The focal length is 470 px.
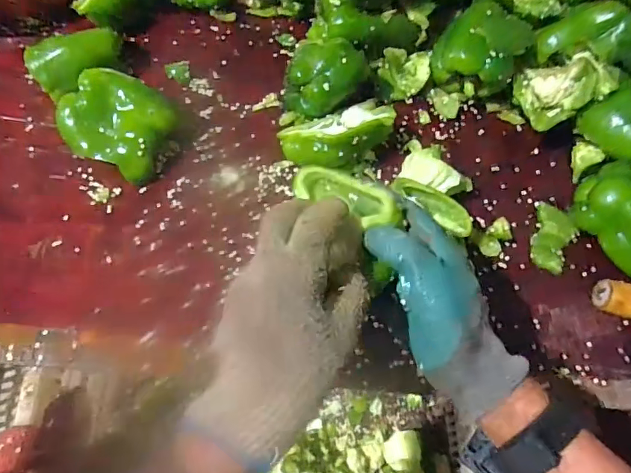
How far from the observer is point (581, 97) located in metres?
0.48

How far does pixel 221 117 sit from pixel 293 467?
0.45 meters

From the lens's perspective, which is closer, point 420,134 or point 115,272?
point 115,272

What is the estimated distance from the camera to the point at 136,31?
1.807 feet

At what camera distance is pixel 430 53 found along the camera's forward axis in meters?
0.53

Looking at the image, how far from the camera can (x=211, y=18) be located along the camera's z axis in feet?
1.89

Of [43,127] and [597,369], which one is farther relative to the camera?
[43,127]

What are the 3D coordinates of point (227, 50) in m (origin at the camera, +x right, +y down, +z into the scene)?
(-0.106, -0.221, 0.562)

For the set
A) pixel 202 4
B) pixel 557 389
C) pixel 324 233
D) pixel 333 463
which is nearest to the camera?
pixel 324 233

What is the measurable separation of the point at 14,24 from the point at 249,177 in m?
0.33

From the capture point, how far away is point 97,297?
42.3 cm

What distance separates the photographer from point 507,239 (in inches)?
18.67

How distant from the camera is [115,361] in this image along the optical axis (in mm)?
404

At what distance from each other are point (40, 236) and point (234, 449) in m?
0.32

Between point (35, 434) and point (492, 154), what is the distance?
53.8 centimetres

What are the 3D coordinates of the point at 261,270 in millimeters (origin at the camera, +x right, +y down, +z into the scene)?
(-32, 20, 275)

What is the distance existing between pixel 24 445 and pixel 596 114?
64.1 centimetres

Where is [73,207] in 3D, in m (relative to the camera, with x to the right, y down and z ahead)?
(-0.237, -0.028, 0.456)

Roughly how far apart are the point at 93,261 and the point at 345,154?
261mm

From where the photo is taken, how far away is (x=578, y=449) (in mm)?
272

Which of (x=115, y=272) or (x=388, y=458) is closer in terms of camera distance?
(x=115, y=272)

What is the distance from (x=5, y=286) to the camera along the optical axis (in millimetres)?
416

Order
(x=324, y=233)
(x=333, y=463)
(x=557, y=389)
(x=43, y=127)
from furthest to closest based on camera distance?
(x=333, y=463), (x=43, y=127), (x=557, y=389), (x=324, y=233)
